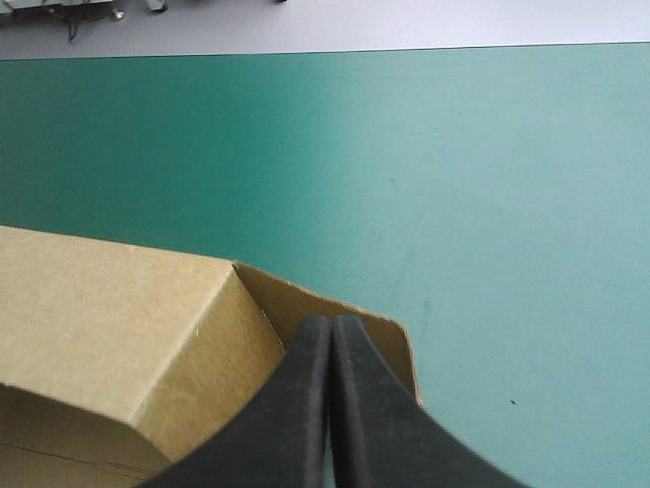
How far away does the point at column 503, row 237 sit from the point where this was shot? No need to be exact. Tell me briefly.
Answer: It's 480 mm away.
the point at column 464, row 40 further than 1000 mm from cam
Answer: no
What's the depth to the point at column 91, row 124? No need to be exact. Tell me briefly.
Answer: Its depth is about 665 mm.
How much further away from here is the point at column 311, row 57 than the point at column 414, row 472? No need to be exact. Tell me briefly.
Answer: 605 mm farther.
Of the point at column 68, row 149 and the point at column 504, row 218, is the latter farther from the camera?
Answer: no
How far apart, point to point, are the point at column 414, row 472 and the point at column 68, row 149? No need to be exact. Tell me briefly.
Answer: They're about 684 mm apart.
